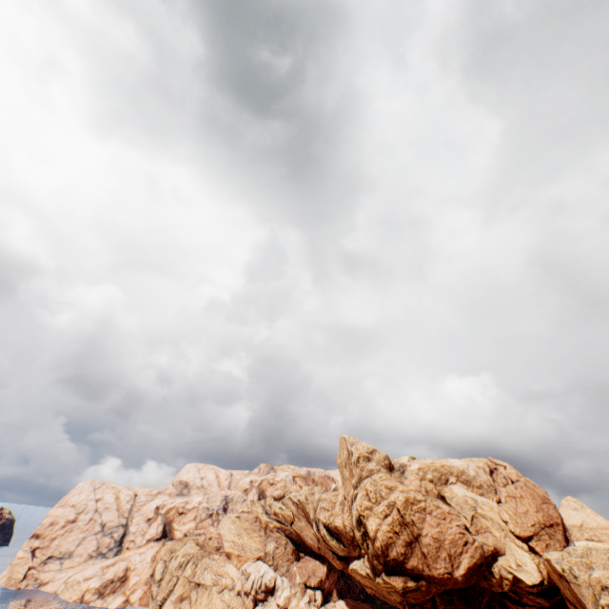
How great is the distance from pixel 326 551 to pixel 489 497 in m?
43.2

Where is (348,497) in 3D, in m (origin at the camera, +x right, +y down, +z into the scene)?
(9.77, 42.56, 67.25)

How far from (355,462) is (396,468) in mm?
10829

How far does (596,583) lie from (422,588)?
81.9 feet

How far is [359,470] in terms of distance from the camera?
6875 centimetres

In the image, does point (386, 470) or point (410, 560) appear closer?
point (410, 560)

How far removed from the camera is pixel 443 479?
226ft

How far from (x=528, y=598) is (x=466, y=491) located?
1754cm

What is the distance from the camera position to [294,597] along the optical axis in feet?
246

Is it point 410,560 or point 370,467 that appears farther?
point 370,467

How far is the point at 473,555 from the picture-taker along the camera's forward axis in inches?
2069

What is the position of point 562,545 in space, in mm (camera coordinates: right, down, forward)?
(48202, 45006, 56812)

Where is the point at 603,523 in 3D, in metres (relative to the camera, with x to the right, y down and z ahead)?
(66.03, 48.40, 67.19)

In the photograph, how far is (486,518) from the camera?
60.3 m

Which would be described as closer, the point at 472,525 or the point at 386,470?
the point at 472,525

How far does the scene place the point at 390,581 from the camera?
53875 mm

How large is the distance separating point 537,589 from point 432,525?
20114 millimetres

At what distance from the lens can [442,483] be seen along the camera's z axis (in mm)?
68500

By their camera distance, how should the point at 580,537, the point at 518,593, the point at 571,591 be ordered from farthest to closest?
the point at 580,537 → the point at 518,593 → the point at 571,591

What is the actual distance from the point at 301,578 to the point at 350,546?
1722 centimetres

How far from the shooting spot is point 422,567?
52781mm

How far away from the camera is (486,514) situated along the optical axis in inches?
2397

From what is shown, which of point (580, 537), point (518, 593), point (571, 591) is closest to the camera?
point (571, 591)
